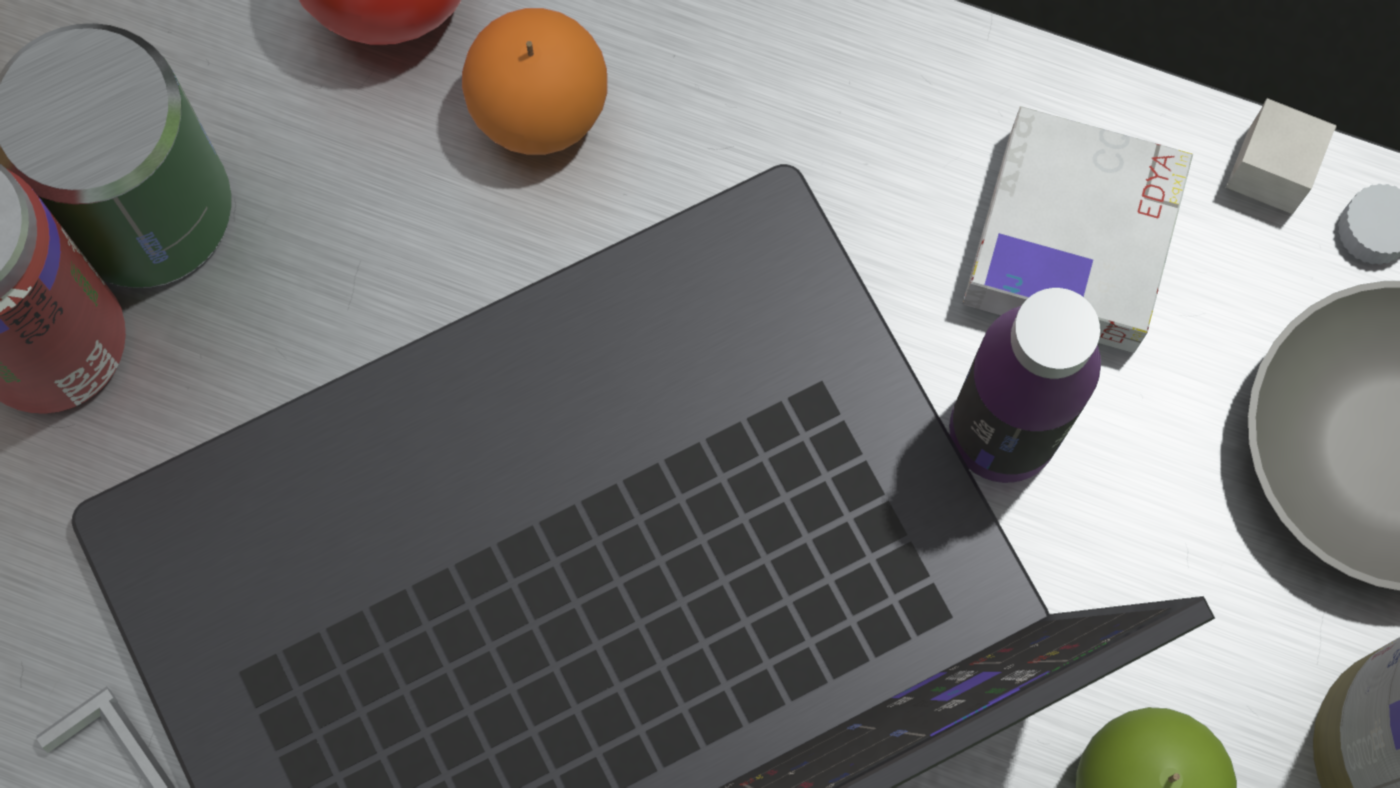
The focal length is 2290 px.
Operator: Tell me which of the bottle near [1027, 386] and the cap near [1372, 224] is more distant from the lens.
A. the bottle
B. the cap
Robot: B
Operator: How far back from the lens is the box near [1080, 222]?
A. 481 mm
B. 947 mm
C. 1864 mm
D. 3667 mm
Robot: B
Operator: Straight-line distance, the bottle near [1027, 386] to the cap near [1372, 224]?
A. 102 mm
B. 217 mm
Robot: B
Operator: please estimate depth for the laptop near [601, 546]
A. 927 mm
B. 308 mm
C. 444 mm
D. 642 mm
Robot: A
